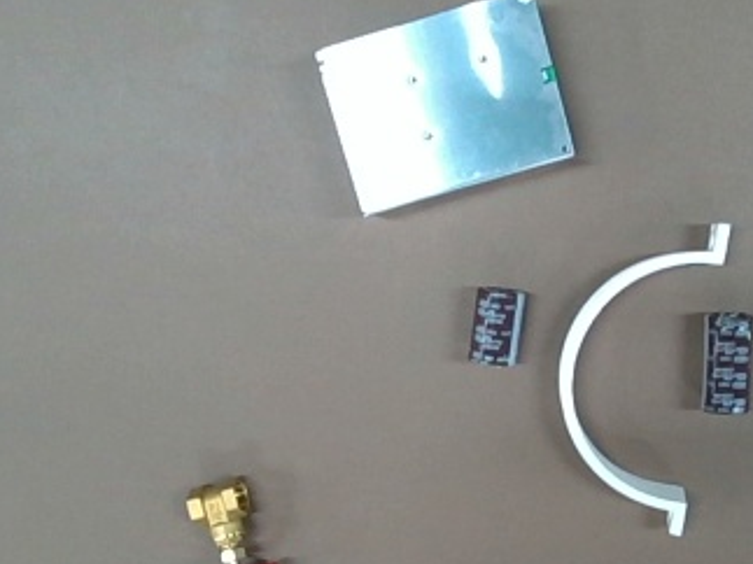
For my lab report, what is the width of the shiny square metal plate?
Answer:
Roughly 12.8 centimeters.
